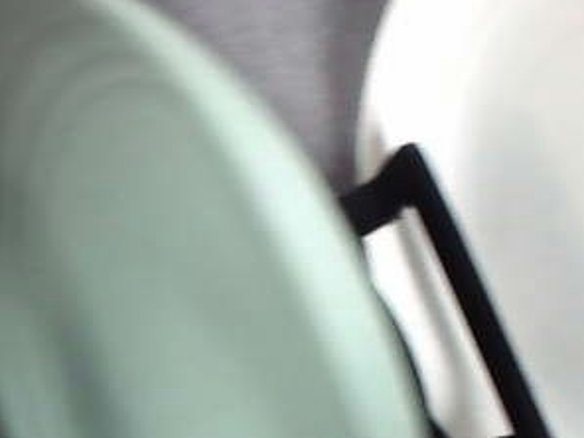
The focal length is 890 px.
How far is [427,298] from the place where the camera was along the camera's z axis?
0.297 meters

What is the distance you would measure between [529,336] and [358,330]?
0.174m

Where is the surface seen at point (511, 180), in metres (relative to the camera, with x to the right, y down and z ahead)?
(0.068, -0.012, 0.276)

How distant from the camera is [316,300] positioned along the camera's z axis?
0.120m

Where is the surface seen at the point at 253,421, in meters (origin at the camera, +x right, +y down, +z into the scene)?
(-0.008, 0.041, 0.182)

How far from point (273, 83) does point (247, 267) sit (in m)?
0.194

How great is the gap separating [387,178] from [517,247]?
4.7 cm

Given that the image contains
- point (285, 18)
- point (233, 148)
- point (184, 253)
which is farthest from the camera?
point (285, 18)

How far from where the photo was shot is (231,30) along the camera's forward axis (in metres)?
0.357

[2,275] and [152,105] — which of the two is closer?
[152,105]

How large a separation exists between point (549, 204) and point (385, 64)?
0.067 meters

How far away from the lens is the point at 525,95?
267mm

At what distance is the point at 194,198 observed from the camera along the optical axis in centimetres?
17.7

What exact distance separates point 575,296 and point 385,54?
3.74 inches

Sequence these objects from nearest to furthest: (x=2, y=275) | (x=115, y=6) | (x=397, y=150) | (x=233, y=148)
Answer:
1. (x=233, y=148)
2. (x=115, y=6)
3. (x=2, y=275)
4. (x=397, y=150)

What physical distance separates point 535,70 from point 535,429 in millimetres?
105

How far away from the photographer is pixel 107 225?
0.206m

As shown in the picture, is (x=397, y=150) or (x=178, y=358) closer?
(x=178, y=358)

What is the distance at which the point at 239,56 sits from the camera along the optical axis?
13.94 inches

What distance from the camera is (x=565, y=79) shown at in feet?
0.838

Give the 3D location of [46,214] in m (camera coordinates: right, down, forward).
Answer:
(-0.058, -0.001, 0.225)

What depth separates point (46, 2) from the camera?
0.611ft

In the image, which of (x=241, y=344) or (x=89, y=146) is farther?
(x=89, y=146)
